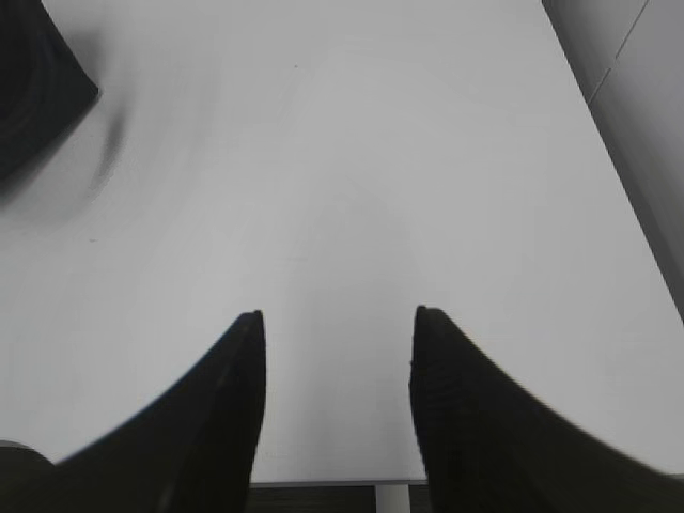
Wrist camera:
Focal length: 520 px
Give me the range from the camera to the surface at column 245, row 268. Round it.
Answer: 0.38 m
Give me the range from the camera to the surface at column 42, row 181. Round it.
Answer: 0.42 m
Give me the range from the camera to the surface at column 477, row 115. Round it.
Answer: 0.49 m
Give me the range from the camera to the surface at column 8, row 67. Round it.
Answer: 0.38 m
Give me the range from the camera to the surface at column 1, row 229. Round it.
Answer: 0.39 m
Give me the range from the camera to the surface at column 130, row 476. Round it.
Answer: 0.06 m
